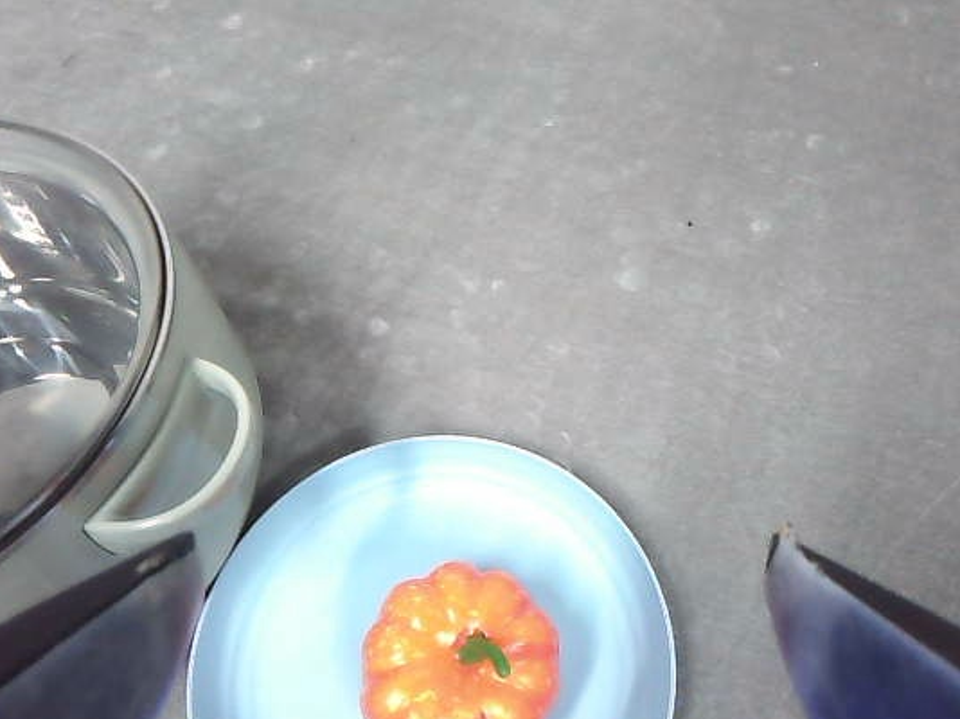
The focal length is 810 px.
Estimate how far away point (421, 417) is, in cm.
42.1
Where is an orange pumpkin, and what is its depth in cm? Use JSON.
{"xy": [462, 651], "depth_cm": 30.0}
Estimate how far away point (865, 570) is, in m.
0.370
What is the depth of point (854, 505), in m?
0.386
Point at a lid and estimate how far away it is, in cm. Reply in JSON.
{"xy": [31, 274], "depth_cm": 39.4}
